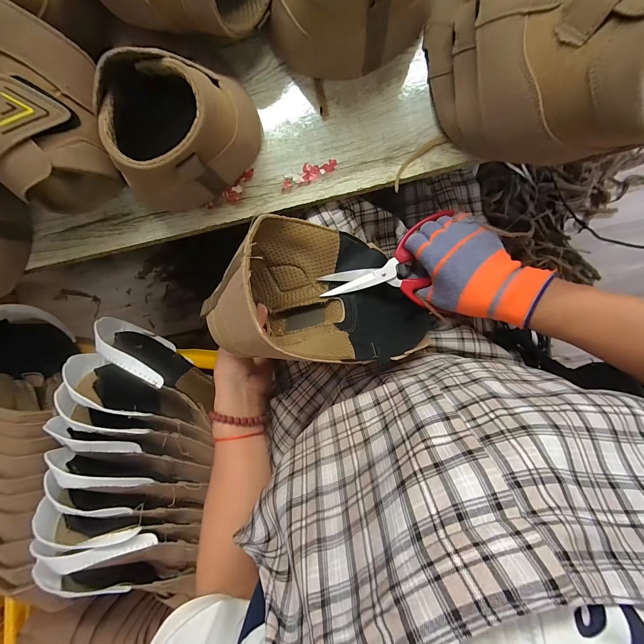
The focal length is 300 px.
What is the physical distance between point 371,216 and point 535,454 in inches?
11.81

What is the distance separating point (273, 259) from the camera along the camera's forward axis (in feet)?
1.16

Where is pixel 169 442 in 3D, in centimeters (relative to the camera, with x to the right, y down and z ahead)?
(-18.7, 14.8, 36.6)

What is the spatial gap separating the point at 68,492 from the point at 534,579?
475 mm

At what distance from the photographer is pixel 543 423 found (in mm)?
172

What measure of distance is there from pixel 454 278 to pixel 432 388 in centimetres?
13.7

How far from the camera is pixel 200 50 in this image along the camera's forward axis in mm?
343

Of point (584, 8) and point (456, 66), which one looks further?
point (456, 66)

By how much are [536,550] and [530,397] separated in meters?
0.10

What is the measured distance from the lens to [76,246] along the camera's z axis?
37.3 centimetres

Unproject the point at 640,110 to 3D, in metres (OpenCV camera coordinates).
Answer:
(0.191, -0.127, 0.180)

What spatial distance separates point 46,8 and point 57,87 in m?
0.07

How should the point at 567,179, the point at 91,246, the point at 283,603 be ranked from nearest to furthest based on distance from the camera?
the point at 283,603 → the point at 91,246 → the point at 567,179

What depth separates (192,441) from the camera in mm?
378

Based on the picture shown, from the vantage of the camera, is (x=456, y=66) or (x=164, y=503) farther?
(x=164, y=503)

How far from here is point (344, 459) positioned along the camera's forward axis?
0.22 m

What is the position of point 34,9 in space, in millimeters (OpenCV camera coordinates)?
(-255, -277, 267)

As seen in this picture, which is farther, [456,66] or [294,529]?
[456,66]

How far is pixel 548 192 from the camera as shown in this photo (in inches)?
29.57

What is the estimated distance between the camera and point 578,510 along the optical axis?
142mm

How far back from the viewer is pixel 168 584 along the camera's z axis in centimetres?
39.1

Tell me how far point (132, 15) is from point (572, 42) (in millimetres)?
381

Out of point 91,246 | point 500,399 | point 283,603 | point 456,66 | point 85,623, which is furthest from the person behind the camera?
point 85,623
